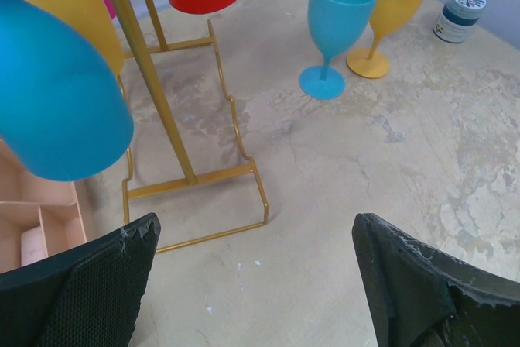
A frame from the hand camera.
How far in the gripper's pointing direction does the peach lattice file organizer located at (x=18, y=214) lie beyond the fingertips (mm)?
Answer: 104 millimetres
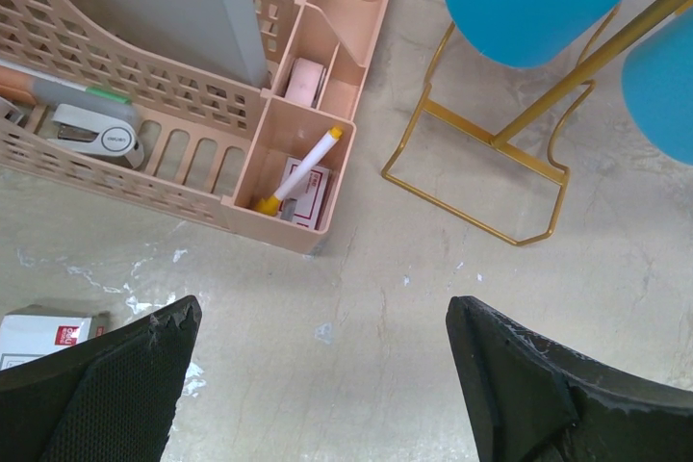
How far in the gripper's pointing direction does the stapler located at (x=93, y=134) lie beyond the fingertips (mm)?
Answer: 180 millimetres
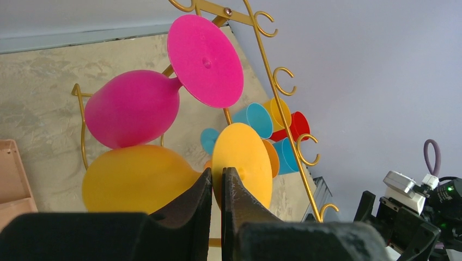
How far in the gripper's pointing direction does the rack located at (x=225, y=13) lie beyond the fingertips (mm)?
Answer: 163 millimetres
